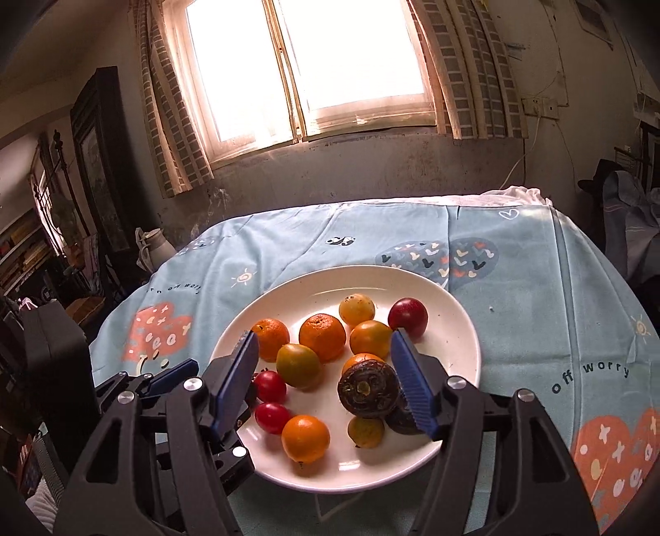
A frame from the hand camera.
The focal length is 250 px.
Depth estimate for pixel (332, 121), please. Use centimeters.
88.0 centimeters.
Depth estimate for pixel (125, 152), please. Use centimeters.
106.7 centimeters.
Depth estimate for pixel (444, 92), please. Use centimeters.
55.7 centimeters.
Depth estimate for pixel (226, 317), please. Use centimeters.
32.9 centimeters.
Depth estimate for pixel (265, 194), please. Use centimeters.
112.0 centimeters.
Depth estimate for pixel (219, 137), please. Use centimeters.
110.0 centimeters.
